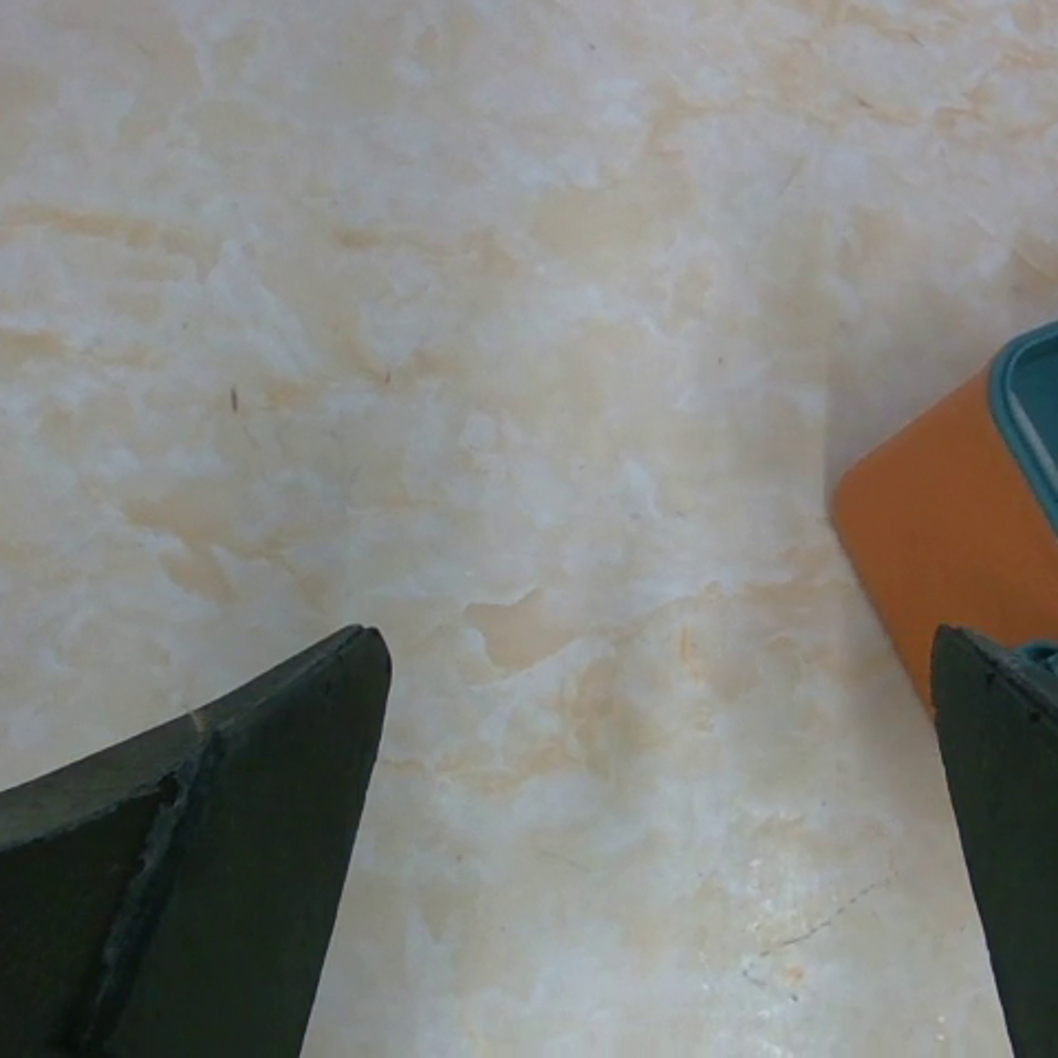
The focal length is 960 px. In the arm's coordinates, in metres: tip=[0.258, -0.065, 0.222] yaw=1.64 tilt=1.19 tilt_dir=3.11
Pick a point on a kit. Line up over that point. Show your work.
Kit: at (926, 541)
Where the gripper would land: (506, 756)
Offset right in the picture ≈ 0.137 m
Offset up in the picture ≈ 0.073 m
Picture right, in the arm's axes = (cos(yaw), sin(yaw)) = (cos(1.64), sin(1.64)) = (-0.069, 0.998)
Picture up, in the arm's axes = (-sin(yaw), cos(yaw)) = (-0.998, -0.069)
Move = offset right × picture right + offset up × picture up = 0.137 × (-0.069, 0.998) + 0.073 × (-0.998, -0.069) = (-0.082, 0.132) m
New position = tip + move = (0.258, -0.065) + (-0.082, 0.132) = (0.176, 0.067) m
Distance to move = √((-0.082)² + 0.132²) = 0.155 m
Lined up to begin with (within 0.02 m)? 0.155 ≥ 0.02, so no
